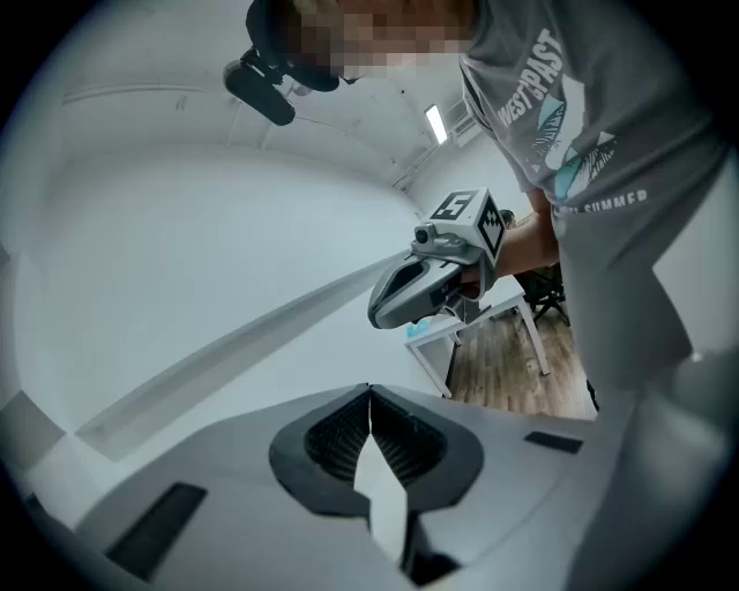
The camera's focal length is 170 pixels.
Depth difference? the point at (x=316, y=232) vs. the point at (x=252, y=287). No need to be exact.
49 cm
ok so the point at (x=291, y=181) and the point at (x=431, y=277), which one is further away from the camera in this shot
the point at (x=291, y=181)
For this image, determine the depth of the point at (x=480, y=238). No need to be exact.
15 cm
